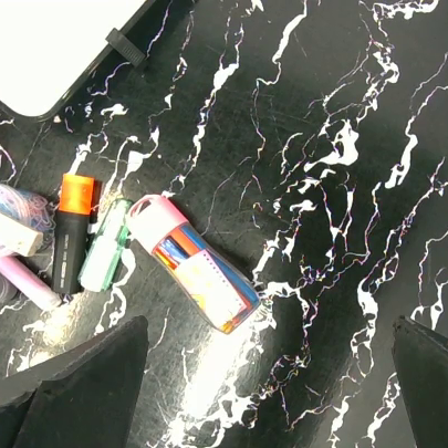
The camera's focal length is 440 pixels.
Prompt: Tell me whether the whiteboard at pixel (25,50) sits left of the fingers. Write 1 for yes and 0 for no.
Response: 1

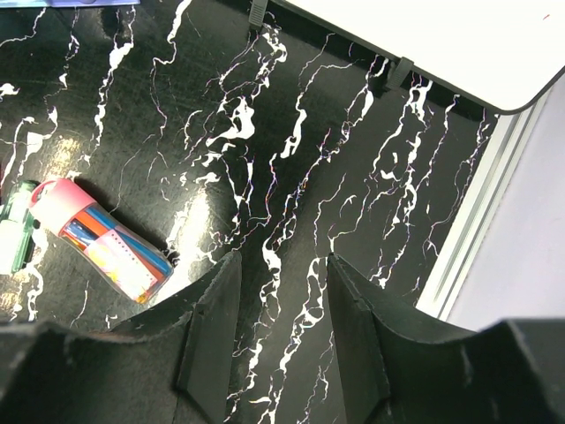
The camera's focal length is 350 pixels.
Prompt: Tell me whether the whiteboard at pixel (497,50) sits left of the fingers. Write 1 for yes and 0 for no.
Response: 0

